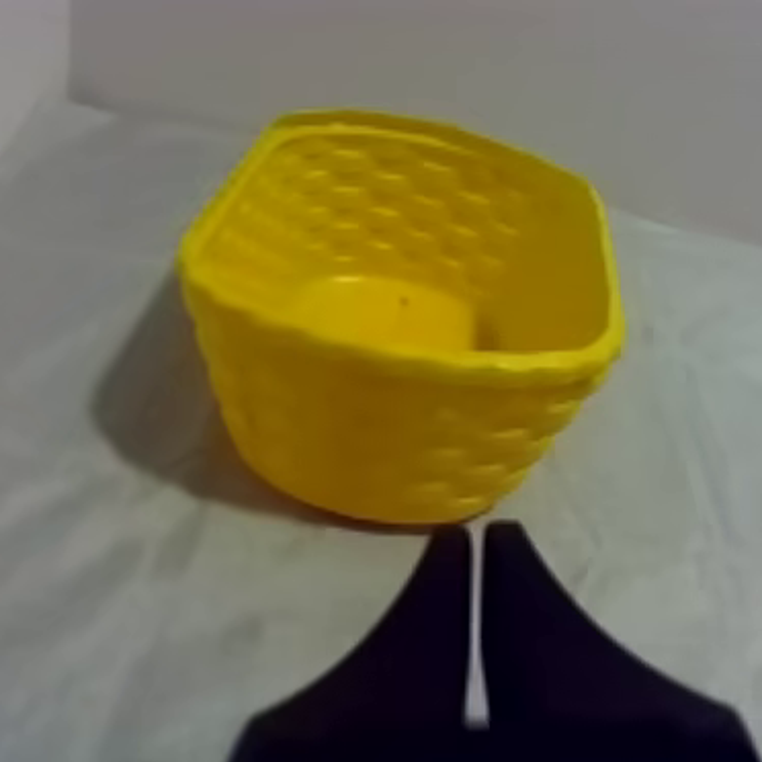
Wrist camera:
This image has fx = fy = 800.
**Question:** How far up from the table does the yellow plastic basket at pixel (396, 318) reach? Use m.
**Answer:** 0.11

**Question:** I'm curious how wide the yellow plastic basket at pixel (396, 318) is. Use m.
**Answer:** 0.18

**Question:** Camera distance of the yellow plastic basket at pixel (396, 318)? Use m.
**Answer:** 0.49

